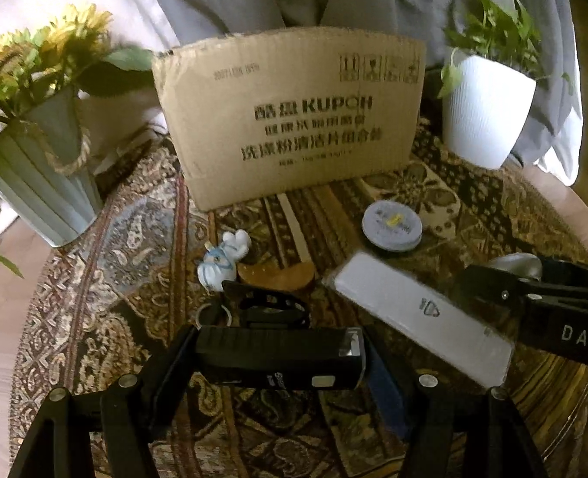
camera depth of the surface at 362,472 ... 3.7 inches
distant one of the surface at 211,125, the surface at 449,194 ... The surface at 449,194
viewer distance to the surface at 88,132 ... 8.0 inches
the surface at 402,278 camera distance ... 6.5 inches
